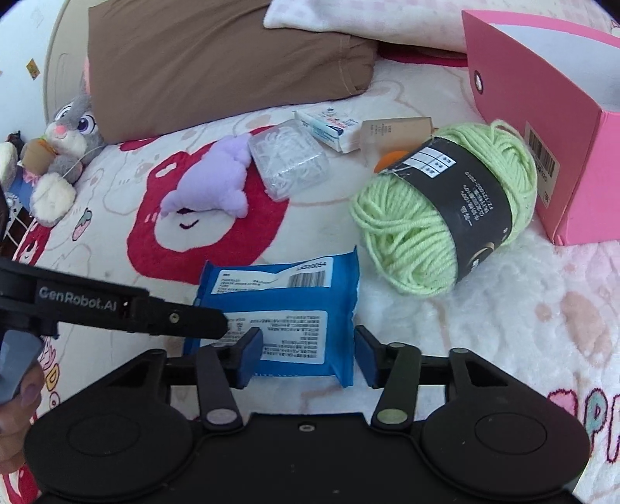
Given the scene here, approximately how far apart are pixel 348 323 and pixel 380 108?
0.799 ft

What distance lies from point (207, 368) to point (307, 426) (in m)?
0.04

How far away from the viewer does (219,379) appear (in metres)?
0.07

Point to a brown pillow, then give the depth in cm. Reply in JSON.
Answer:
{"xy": [217, 62], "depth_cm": 32.3}

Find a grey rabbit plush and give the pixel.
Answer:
[65, 135]

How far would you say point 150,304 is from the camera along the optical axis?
106mm

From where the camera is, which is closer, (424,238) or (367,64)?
(424,238)

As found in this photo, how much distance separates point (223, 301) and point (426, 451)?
16.1cm

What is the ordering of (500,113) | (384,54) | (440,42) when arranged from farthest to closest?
(384,54), (440,42), (500,113)

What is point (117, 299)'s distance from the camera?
0.09 meters

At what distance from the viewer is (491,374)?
0.07 metres

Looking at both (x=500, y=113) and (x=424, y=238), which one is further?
(x=500, y=113)

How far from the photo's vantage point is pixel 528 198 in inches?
4.47

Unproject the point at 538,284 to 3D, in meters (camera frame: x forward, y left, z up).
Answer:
(0.135, -0.142, -0.010)

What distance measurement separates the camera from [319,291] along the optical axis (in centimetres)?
16.1

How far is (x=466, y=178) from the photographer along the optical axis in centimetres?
11.5

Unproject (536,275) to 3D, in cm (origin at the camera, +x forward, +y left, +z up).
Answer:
(13.8, -14.3, -0.4)

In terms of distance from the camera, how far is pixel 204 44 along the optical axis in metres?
0.32

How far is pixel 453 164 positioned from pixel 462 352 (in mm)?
87

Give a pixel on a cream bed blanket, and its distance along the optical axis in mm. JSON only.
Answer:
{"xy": [484, 321], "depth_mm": 139}
